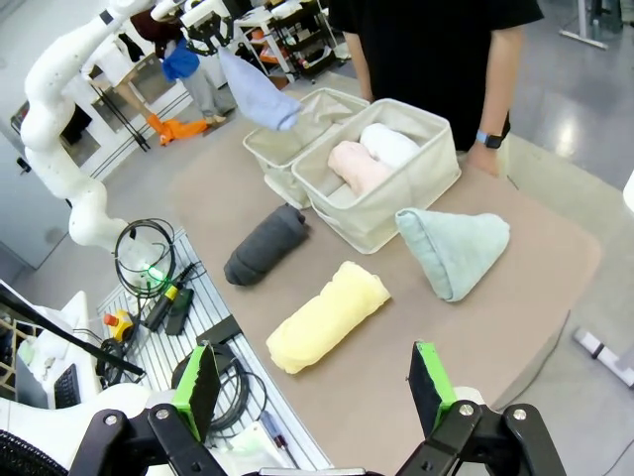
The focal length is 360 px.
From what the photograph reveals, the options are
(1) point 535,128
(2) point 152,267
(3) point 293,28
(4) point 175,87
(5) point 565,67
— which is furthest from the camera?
(4) point 175,87

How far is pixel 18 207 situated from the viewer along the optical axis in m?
3.253

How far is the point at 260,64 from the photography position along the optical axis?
3411 mm

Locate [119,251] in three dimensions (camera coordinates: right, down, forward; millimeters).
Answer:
(-612, 16, 995)

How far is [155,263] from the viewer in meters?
1.107

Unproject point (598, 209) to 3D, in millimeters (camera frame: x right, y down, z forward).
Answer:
(1367, -178, 1362)

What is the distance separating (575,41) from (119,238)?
3.535 m

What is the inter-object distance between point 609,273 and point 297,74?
308.7 centimetres

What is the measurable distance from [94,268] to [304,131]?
9.521ft

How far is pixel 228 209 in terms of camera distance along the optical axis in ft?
3.204

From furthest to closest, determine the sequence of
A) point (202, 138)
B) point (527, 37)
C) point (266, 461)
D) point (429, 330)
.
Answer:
point (202, 138) → point (527, 37) → point (266, 461) → point (429, 330)

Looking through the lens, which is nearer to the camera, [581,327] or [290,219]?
[290,219]

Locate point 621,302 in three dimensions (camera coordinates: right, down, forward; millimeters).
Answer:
(1255, 234, 1087)

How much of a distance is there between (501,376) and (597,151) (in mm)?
1860

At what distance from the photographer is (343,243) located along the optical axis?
743mm

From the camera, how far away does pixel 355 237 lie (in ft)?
2.227

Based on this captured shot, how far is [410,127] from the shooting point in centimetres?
75.6

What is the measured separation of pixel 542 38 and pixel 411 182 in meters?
3.012

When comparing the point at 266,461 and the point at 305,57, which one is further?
the point at 305,57

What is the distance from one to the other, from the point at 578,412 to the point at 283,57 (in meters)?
3.446

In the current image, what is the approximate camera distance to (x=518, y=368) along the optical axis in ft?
1.535

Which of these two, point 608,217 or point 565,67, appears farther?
point 565,67

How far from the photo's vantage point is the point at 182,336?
96.9 cm
